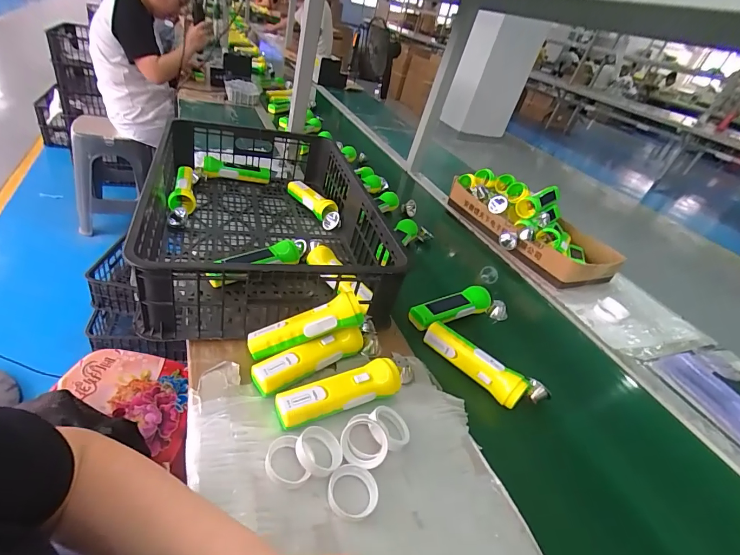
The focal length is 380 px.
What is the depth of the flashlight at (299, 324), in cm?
54.1
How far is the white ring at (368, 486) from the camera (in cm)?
41.8
